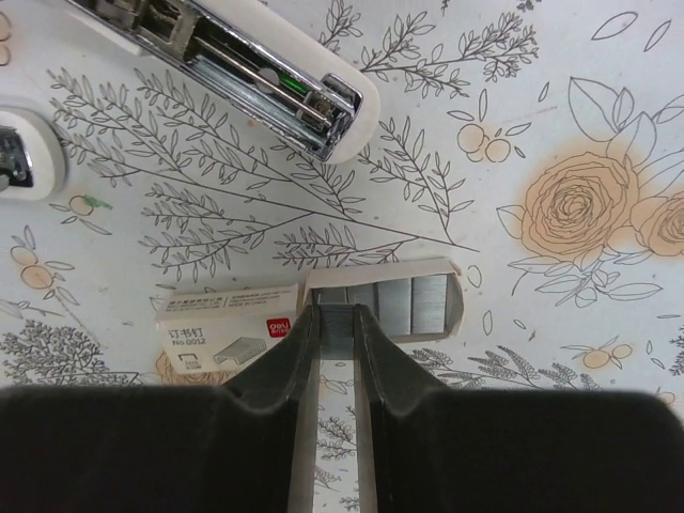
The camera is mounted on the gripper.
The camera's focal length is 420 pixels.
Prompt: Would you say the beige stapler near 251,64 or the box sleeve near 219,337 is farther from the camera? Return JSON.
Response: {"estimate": "box sleeve"}

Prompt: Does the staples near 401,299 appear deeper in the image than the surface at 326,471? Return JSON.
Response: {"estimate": false}

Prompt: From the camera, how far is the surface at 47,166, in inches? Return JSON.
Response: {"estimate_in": 5.3}

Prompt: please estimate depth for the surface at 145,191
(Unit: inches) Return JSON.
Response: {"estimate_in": 5.9}

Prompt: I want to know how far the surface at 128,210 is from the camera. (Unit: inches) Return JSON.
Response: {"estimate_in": 6.0}

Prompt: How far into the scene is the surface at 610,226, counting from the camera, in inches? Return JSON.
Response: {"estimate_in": 6.0}

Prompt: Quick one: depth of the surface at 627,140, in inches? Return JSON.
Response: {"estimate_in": 5.4}

